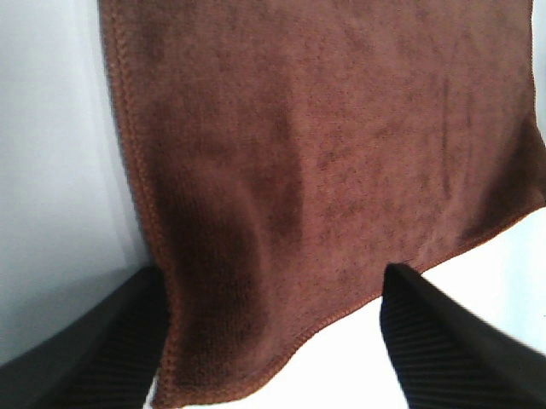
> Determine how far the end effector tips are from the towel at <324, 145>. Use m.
I estimate 0.070 m.
